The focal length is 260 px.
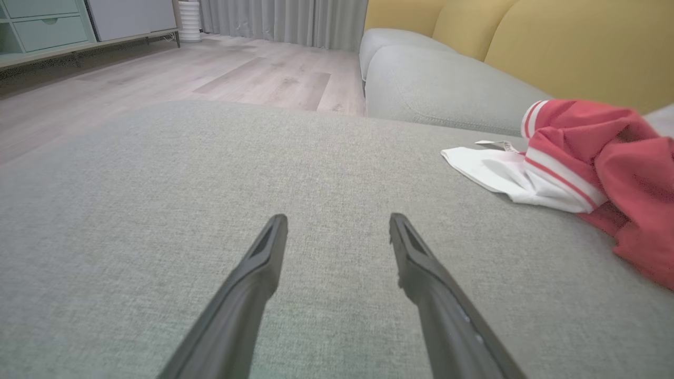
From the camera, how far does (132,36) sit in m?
1.810

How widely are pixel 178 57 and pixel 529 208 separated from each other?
265.2 cm

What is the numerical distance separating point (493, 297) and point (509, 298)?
0.010 meters

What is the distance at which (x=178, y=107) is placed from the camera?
0.333m

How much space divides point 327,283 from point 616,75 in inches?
39.01

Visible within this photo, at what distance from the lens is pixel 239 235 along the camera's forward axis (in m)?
0.167

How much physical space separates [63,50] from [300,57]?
182.5 cm

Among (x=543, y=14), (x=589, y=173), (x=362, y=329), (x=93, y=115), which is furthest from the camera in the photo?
(x=93, y=115)

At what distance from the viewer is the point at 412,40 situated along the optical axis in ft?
5.020

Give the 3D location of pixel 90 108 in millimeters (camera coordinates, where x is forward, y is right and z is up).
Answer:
(1148, -1155, 435)

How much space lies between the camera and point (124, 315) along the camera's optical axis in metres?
0.125

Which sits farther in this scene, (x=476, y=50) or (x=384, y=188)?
(x=476, y=50)

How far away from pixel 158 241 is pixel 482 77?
960 millimetres

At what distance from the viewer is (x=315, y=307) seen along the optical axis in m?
0.137

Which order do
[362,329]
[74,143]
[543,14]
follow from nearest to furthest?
[362,329], [74,143], [543,14]

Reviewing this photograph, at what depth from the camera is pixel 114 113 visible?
3.698ft

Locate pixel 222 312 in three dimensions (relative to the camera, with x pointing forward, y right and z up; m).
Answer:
(0.063, -0.028, -0.027)

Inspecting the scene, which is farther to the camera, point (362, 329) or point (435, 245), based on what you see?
point (435, 245)

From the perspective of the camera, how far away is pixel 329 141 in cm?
28.2

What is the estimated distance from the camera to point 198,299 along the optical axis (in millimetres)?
134

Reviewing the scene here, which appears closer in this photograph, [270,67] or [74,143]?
[74,143]

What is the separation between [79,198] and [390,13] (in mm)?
2813

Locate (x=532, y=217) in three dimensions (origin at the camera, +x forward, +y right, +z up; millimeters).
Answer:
(208, 159, -13)
